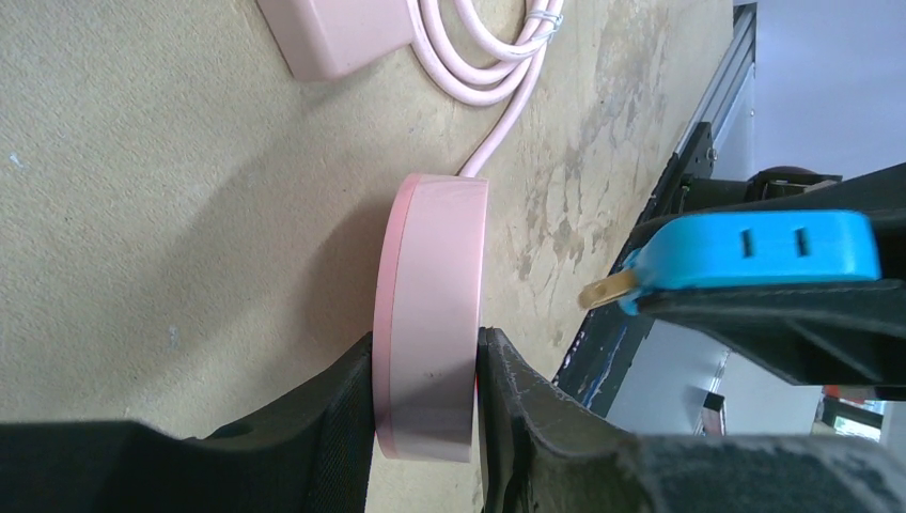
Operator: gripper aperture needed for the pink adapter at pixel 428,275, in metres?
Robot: 0.027 metres
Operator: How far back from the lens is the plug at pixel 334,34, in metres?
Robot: 0.133 metres
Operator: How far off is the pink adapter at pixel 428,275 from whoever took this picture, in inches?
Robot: 4.8 inches
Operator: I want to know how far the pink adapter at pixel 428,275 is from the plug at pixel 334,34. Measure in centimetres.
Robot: 7.6 centimetres
